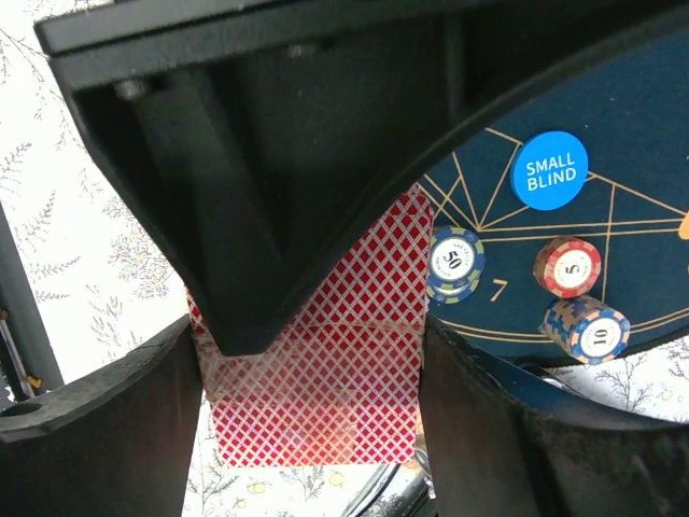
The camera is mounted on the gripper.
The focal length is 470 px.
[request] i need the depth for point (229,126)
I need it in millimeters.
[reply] Maybe 79 mm.
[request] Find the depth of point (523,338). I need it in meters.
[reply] Looks like 0.35 m.
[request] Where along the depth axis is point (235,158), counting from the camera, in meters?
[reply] 0.08 m or so.
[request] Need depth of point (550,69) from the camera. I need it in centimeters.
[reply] Roughly 7 cm.
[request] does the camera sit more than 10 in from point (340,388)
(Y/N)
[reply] N
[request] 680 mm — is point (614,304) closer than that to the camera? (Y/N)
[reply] Y
